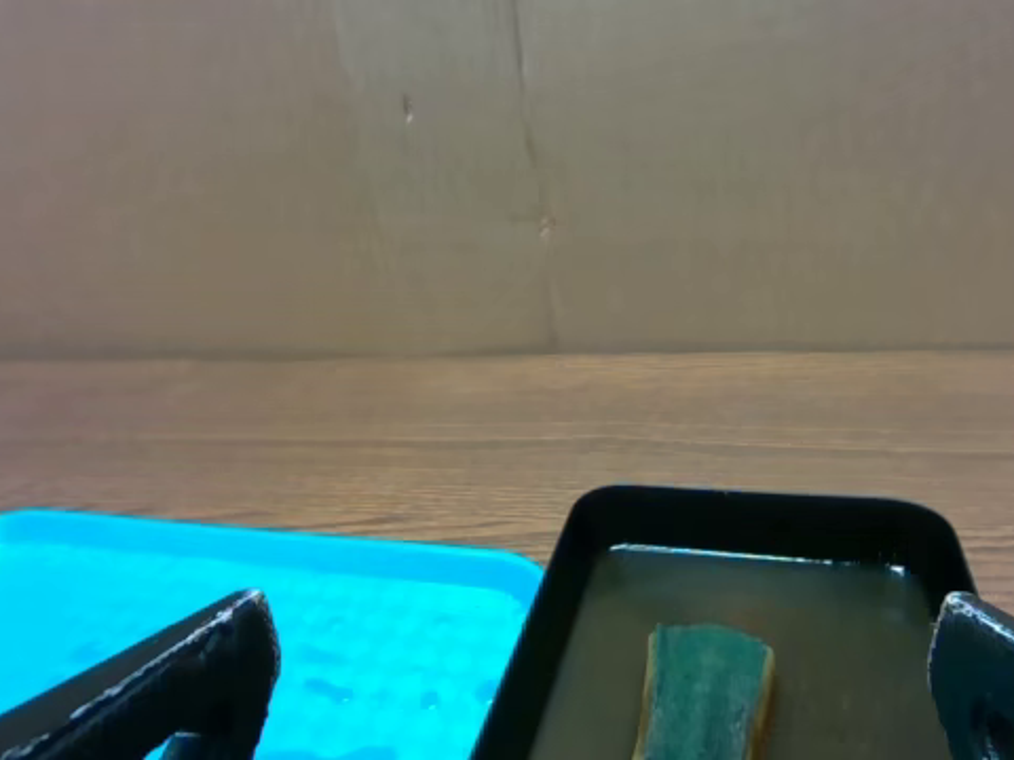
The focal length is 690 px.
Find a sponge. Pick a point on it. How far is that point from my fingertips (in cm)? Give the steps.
Where the fingertips would meet: at (598, 629), depth ≈ 9.5 cm
Sponge: at (706, 687), depth ≈ 26.5 cm
Ahead = object depth - fingertip depth = 26.5 - 9.5 = 17.0 cm
Right of the fingertips ≈ 4.1 cm
Down from the fingertips ≈ 8.5 cm
Distance = √(ahead² + right² + down²) = √(17.0² + 4.1² + 8.5²) = 19.4 cm
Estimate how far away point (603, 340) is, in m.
0.654
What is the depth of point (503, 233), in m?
0.617
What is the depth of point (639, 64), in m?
0.542
